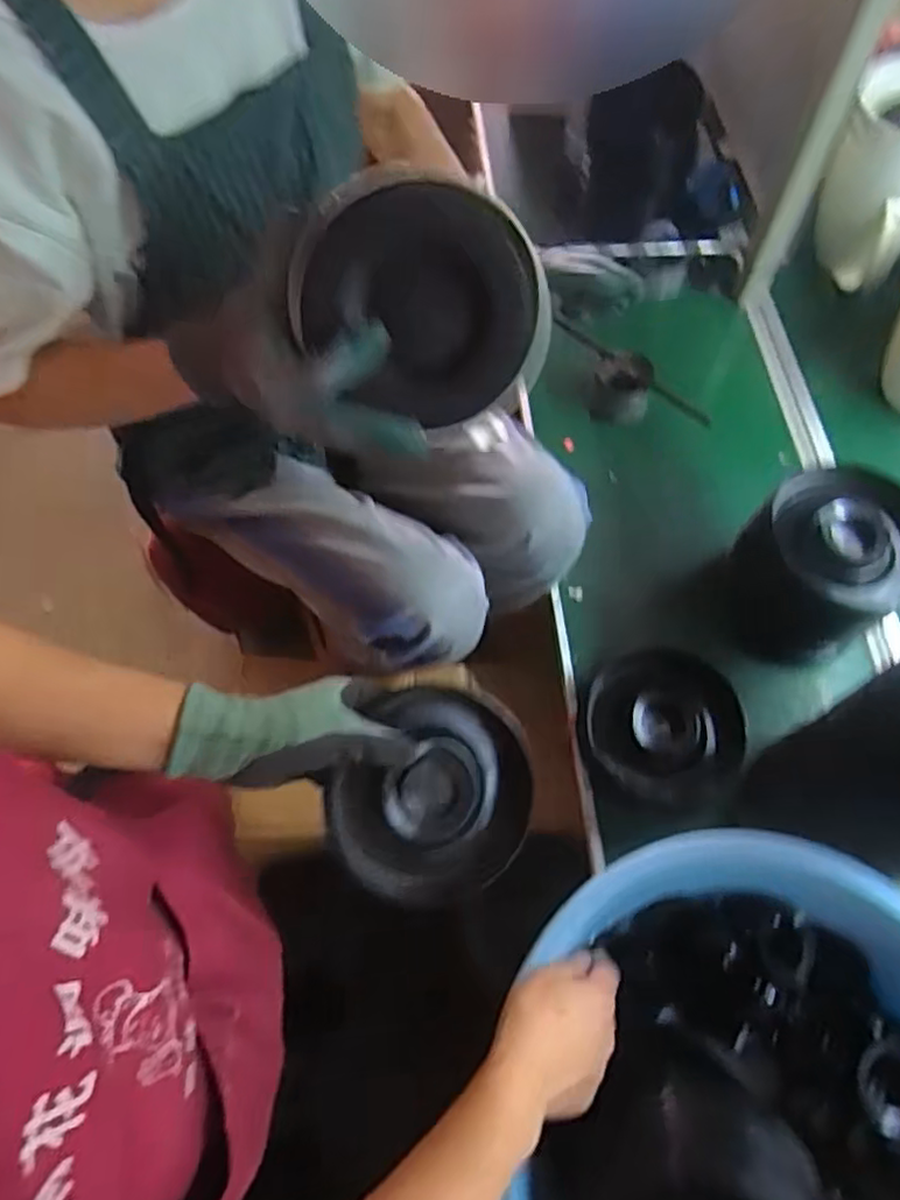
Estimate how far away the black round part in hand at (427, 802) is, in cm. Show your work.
Endpoints: (421, 679), (421, 909)
Actual size ≈ 17.1 cm
Apparent size = 909 - 679 = 230 px
Focal length ≈ 700 px
Depth = focal length * actual size / apparent size = 700 * 17.1 / 230 = 52.0 cm
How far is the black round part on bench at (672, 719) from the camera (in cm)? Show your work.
Endpoints: (578, 729), (746, 729)
Actual size ≈ 16.4 cm
Apparent size = 746 - 578 = 168 px
Depth = focal length * actual size / apparent size = 700 * 16.4 / 168 = 68.3 cm
